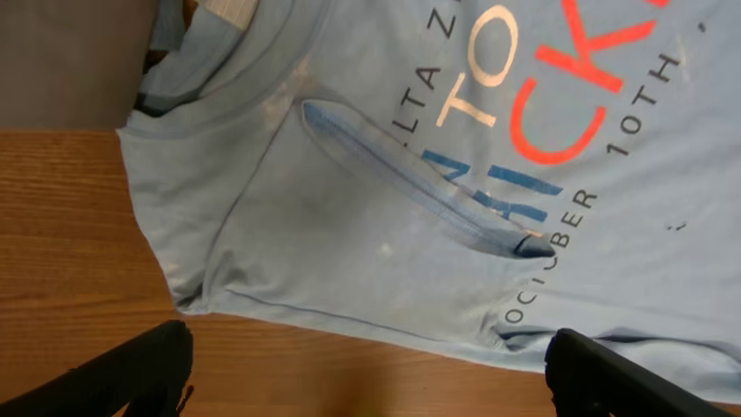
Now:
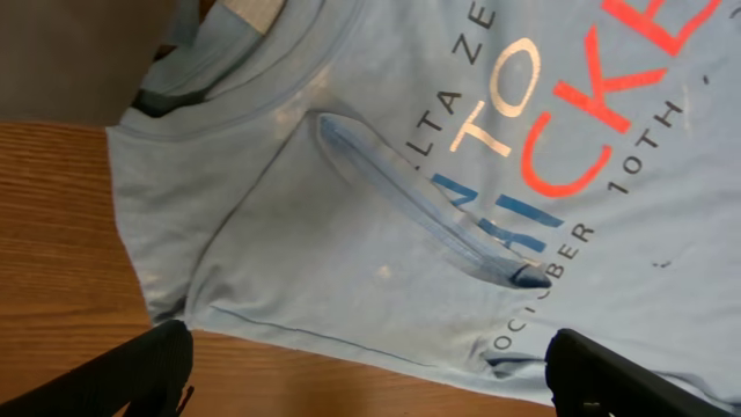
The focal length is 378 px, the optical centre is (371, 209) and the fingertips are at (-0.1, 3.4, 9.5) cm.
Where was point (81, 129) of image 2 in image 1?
[97, 134]
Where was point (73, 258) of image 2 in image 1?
[105, 253]
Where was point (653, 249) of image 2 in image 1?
[662, 212]
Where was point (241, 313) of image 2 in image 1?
[255, 295]
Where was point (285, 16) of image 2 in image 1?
[262, 10]
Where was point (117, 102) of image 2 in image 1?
[117, 105]
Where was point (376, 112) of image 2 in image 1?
[360, 94]
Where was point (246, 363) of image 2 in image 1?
[265, 343]
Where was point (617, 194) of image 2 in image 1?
[617, 156]
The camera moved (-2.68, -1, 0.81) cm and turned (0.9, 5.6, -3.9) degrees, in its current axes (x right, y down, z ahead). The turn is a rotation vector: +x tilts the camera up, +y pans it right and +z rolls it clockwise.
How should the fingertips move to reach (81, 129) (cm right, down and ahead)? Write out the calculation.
Same point in image 1: (97, 134)
Lens distortion: small
Without the rotation = (97, 134) rotated by (-0.9, -5.6, 3.9) degrees = (44, 113)
Disparity in x = 44 - 81 = -37 px
Pixels from centre = 44 - 371 = -327 px
Depth = (focal length * move right - pixels from centre * move ahead) / disparity = (378 * (-2.68) - (-327) * 0.81) / (-37) = (-1013.04 - (-264.87)) / (-37) = -748.17 / (-37) = 20.2 cm
Right of the camera: about -15.7 cm
Down from the camera: about -4.3 cm
From the fingertips = (right, down, depth) - fingertips = (-15.7, -4.3, 20.2) - (-0.1, 3.4, 9.5) = (-15.6, -7.7, 10.7) cm
Is that point where the fingertips would close? no
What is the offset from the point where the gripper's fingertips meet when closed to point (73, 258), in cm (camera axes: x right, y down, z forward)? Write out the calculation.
Same point in image 1: (105, 253)
Lens distortion: small
Without the rotation = (105, 253) rotated by (-0.9, -5.6, 3.9) degrees = (42, 242)
Disparity in x = 42 - 73 = -31 px
Pixels from centre = 42 - 371 = -329 px
Depth = (focal length * move right - pixels from centre * move ahead) / disparity = (378 * (-2.68) - (-329) * 0.81) / (-31) = (-1013.04 - (-266.49)) / (-31) = -746.55 / (-31) = 24.1 cm
Right of the camera: about -19.3 cm
Down from the camera: about 3.2 cm
From the fingertips = (right, down, depth) - fingertips = (-19.3, 3.2, 24.1) - (-0.1, 3.4, 9.5) = (-19.2, -0.2, 14.6) cm
Is that point where the fingertips would close? no
